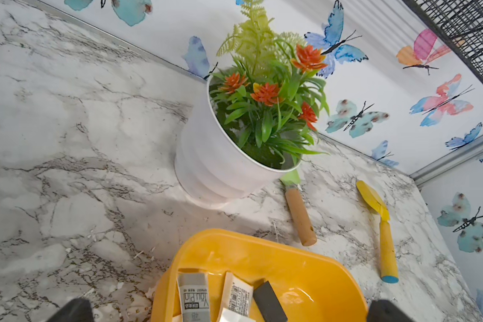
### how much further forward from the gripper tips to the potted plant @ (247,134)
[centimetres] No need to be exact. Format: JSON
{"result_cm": 19}

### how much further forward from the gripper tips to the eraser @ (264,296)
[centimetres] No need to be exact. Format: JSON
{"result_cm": 15}

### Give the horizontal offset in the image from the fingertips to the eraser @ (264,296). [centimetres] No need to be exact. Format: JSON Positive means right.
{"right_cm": 4}

